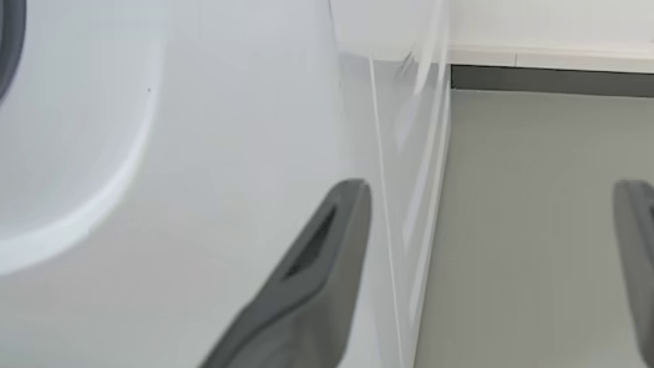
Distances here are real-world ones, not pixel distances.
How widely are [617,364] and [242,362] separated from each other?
1.879ft

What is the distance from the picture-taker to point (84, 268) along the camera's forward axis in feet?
1.313

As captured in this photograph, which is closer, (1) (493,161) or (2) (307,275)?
(2) (307,275)

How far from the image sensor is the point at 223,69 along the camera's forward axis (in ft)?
0.911

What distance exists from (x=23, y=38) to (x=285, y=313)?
285 mm

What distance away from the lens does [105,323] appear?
43.8cm

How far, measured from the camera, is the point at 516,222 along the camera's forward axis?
720 mm

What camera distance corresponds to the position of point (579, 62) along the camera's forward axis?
2.787 feet

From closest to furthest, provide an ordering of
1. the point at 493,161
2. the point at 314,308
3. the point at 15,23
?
the point at 314,308 < the point at 15,23 < the point at 493,161

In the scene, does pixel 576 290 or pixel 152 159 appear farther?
pixel 576 290

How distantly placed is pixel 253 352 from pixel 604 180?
75.9cm

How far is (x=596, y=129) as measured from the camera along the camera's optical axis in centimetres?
82.6

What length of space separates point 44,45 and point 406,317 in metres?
0.319

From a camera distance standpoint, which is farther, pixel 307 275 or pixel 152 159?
pixel 152 159

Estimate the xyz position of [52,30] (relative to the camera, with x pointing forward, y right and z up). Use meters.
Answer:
(0.315, -0.122, 0.071)

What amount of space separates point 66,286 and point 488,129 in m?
0.605

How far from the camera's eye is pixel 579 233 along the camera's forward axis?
685 mm

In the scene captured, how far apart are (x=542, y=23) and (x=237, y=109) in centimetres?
67.8

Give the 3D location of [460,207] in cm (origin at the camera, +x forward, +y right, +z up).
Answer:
(75.4, 16.3, -2.9)

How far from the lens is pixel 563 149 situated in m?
0.808

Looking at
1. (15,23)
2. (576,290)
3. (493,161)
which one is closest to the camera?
(15,23)

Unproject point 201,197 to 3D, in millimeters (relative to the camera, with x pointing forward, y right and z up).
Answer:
(335, -61, -6)

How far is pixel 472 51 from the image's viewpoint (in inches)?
35.20
